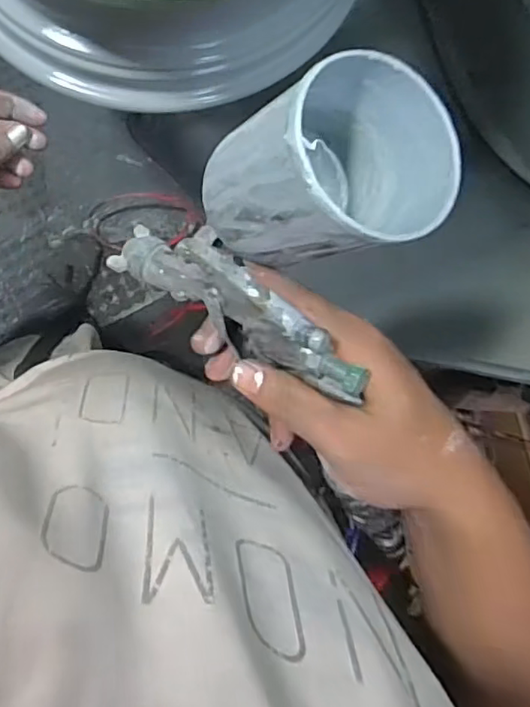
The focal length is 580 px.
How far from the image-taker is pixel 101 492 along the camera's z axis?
1.019ft

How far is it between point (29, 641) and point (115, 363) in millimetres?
241

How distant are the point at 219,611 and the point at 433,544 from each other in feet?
0.487

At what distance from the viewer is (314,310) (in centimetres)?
30.2

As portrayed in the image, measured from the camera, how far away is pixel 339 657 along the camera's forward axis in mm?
293

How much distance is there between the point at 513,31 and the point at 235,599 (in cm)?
152.6

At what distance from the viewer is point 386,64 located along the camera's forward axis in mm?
237

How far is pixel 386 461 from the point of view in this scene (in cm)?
30.9

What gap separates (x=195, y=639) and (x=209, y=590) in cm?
2.4

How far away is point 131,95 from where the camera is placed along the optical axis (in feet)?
1.746

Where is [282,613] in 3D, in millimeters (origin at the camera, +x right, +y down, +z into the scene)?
(2, 106, 300)

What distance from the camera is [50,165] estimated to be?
1.382 metres

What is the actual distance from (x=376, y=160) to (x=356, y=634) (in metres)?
0.211

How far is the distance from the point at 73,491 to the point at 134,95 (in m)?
0.403

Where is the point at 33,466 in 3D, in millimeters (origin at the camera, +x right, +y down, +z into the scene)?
(-122, 54, 307)

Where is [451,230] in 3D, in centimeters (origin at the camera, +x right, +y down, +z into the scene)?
(51.4, -38.3, 177.2)

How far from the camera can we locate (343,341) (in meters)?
0.303

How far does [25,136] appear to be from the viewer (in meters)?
0.374
